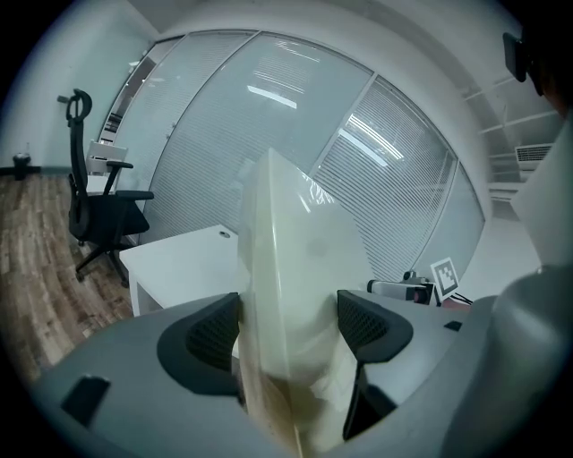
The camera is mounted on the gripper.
point (288, 114) camera range: 690 millimeters
farther of point (312, 278) and point (334, 150): point (334, 150)
point (384, 190) depth: 763 millimeters
distance between point (312, 278) and point (384, 190): 959 millimeters
point (193, 142) range from camera: 724 millimeters
distance from point (385, 226) to point (193, 142): 1428 millimeters
point (180, 146) distance from lens: 726 millimeters
